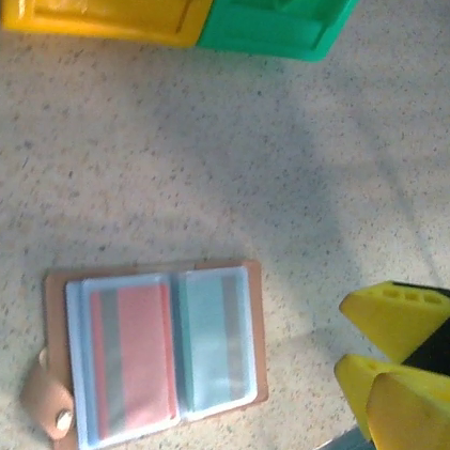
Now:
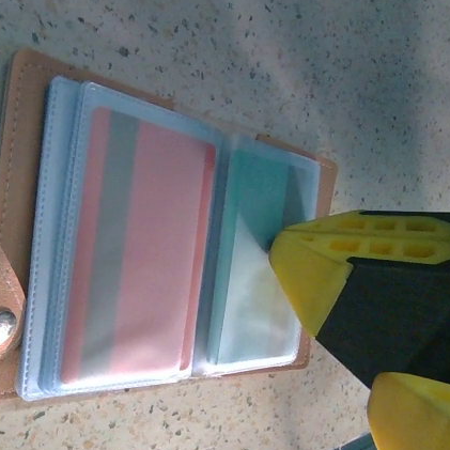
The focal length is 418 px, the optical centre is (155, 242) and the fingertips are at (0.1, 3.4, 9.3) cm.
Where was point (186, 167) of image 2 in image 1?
[150, 303]
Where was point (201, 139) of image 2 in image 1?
[156, 283]
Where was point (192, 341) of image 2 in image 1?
[176, 401]
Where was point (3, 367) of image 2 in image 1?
[69, 437]
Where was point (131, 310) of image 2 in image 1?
[132, 393]
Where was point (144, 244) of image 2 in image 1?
[133, 355]
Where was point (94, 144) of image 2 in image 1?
[94, 312]
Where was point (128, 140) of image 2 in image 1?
[113, 302]
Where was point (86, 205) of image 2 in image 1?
[96, 345]
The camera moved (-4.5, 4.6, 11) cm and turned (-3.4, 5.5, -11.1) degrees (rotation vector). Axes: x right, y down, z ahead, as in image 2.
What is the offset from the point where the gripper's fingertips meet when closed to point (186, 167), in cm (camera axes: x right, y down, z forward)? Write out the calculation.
In image 1: (150, 303)
Lens distortion: small
Corrected for the turn = (150, 303) rotated by (3.4, -5.5, 11.1) degrees = (101, 272)
Disparity in y = 272 - 167 = 105 px
Pixels from centre = 272 - 242 = 30 px
Depth = (focal length * move down - pixels from centre * move ahead) / disparity = (418 * 4.6 - 30 * 11) / 105 = (1922.8 - 330) / 105 = 1592.8 / 105 = 15.2 cm
Right of the camera = (x - centre x) * depth / focal length = (186 - 155) * 15.2 / 418 = 1.1 cm
Down from the camera = (y - centre y) * depth / focal length = (167 - 242) * 15.2 / 418 = -2.7 cm
Offset = (right, down, depth) - fingertips = (1.1, -2.7, 15.2) - (0.1, 3.4, 9.3) = (1.0, -6.1, 5.9) cm
Is that point where the fingertips would close? no
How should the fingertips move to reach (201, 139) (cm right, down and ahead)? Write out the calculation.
In image 1: (156, 283)
Lens distortion: small
Corrected for the turn = (156, 283) rotated by (3.4, -5.5, 11.1) degrees = (111, 254)
Disparity in y = 254 - 139 = 115 px
Pixels from centre = 254 - 242 = 12 px
Depth = (focal length * move down - pixels from centre * move ahead) / disparity = (418 * 4.6 - 12 * 11) / 115 = (1922.8 - 132) / 115 = 1790.8 / 115 = 15.6 cm
Right of the camera = (x - centre x) * depth / focal length = (201 - 155) * 15.6 / 418 = 1.7 cm
Down from the camera = (y - centre y) * depth / focal length = (139 - 242) * 15.6 / 418 = -3.8 cm
Offset = (right, down, depth) - fingertips = (1.7, -3.8, 15.6) - (0.1, 3.4, 9.3) = (1.6, -7.2, 6.3) cm
Is that point where the fingertips would close? no
